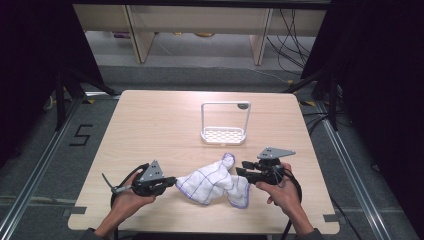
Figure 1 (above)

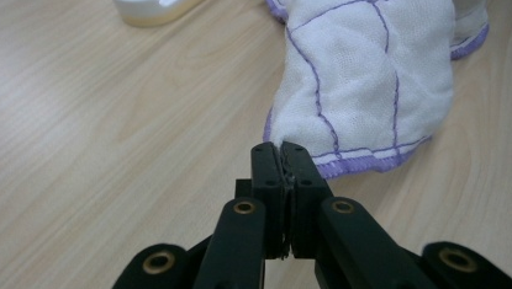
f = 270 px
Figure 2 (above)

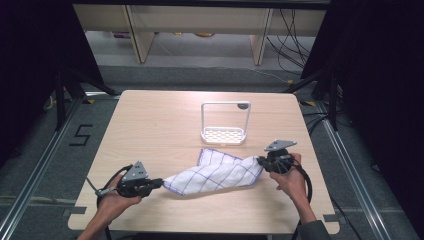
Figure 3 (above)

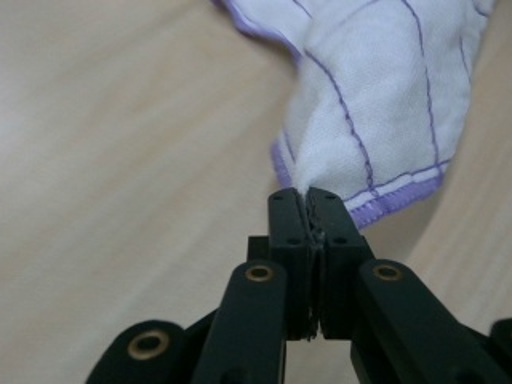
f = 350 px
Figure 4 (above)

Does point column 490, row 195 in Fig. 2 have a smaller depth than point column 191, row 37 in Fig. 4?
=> Yes.
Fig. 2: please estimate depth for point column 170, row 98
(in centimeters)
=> 19.6
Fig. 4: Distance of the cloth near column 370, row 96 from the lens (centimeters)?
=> 13.6
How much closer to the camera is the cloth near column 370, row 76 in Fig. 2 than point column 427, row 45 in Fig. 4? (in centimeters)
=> 3.4
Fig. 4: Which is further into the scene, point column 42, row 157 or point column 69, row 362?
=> point column 42, row 157
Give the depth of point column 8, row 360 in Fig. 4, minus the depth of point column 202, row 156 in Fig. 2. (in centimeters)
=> -4.2
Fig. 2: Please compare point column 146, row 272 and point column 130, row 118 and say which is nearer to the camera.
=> point column 146, row 272
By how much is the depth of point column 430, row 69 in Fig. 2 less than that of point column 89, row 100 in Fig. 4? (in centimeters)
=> 5.7
